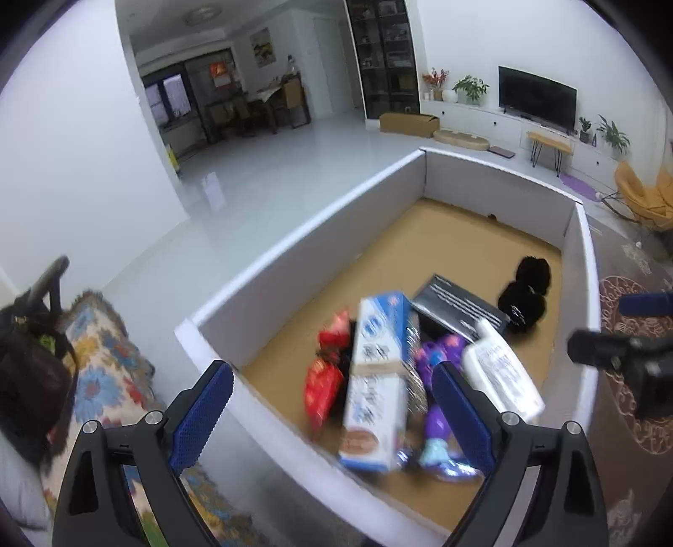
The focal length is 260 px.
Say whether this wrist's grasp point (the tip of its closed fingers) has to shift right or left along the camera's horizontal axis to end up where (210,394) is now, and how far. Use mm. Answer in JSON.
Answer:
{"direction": "left", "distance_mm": 44}

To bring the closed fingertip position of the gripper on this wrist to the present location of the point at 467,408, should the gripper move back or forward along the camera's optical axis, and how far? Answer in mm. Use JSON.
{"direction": "back", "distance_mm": 59}

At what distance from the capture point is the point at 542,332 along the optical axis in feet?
0.70

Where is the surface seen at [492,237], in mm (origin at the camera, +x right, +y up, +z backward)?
(242, 81, -328)

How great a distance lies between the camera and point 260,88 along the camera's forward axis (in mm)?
3265

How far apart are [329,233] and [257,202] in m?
1.49

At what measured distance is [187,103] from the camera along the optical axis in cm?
310.4

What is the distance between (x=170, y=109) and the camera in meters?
3.00

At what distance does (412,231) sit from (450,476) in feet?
1.06

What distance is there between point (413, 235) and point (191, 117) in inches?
193.08

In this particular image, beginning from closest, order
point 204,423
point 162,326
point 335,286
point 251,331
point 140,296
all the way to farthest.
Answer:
point 204,423, point 251,331, point 335,286, point 162,326, point 140,296

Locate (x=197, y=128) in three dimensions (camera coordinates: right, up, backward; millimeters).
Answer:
(-2283, 2810, -3394)

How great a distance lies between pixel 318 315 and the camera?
29.2cm

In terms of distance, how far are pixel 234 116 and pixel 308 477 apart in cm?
448.1

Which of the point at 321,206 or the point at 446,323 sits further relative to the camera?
the point at 321,206

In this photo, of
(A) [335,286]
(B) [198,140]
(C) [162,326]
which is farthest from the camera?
(B) [198,140]

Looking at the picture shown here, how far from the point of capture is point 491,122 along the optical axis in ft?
5.98

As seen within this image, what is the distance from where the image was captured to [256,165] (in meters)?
2.20

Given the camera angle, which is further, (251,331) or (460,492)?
(251,331)

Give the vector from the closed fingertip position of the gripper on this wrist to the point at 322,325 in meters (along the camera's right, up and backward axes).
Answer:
(-0.008, -0.001, -0.150)

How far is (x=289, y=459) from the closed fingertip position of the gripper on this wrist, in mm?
69

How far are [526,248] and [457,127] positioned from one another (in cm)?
273.0

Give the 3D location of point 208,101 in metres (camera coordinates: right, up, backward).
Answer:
(-2.084, 3.273, -3.206)

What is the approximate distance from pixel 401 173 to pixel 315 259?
7.81 inches

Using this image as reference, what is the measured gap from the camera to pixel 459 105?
1.95 meters

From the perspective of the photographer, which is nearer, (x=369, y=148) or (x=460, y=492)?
(x=460, y=492)

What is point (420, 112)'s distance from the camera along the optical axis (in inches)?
91.30
